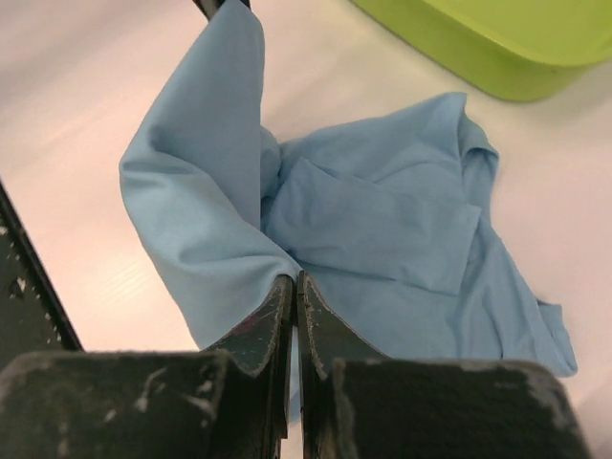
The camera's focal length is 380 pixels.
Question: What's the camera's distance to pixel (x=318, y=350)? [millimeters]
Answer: 77

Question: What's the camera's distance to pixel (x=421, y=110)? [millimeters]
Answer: 336

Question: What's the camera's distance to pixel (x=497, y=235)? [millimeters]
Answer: 301

